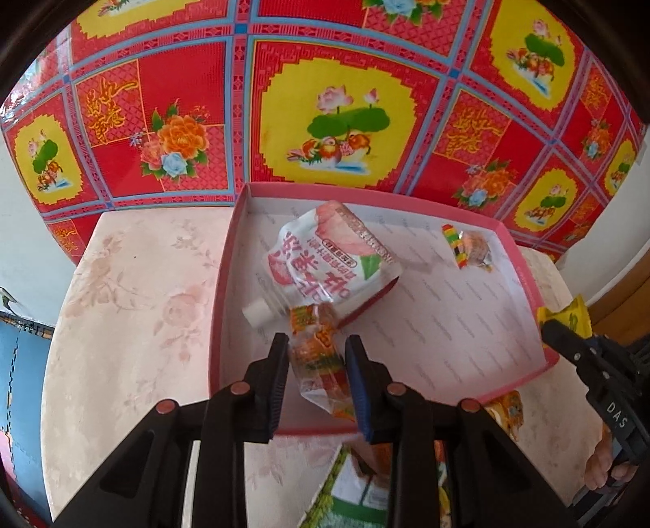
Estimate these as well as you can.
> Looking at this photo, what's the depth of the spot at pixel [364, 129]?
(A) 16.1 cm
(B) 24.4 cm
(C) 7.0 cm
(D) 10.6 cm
A
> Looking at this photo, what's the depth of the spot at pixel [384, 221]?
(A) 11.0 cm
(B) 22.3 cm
B
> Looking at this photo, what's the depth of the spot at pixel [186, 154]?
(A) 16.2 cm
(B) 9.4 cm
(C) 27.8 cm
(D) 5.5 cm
A
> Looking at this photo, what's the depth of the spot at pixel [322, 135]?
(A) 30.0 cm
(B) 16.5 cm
B
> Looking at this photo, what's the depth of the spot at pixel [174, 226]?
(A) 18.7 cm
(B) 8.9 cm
A
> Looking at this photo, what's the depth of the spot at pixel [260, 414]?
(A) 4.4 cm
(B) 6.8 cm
B
